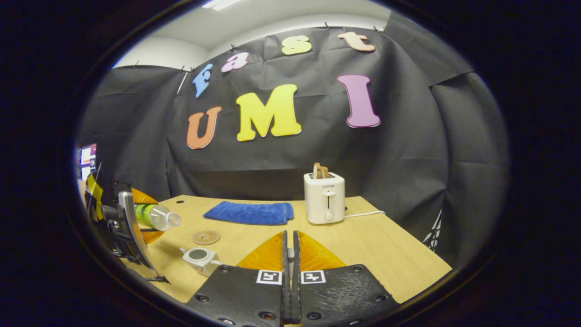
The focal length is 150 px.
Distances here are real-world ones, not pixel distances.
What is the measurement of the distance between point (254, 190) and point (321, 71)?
2.630ft

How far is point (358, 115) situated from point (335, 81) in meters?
0.240

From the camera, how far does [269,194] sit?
71.7 centimetres

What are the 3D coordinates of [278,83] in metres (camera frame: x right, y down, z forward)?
(-0.071, -0.512, 0.662)

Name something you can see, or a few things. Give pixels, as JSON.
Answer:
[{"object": "teapot", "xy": [200, 258]}]

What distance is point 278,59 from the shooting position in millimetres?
666

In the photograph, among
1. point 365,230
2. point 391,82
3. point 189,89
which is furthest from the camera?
point 189,89

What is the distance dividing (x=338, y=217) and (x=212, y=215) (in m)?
0.480

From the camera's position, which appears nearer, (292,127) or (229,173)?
(292,127)

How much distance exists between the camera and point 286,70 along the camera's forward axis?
653 mm

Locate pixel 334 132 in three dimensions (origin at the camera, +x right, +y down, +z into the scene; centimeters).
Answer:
(18.6, -17.0, 59.6)

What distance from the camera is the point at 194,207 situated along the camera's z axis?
589 millimetres

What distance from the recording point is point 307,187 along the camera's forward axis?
1.476 ft

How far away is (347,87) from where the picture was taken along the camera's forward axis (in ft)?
1.745

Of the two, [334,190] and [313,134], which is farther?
[313,134]

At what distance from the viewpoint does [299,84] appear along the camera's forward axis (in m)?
0.631

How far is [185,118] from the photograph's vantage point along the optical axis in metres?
0.836

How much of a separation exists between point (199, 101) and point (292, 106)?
75.5 centimetres
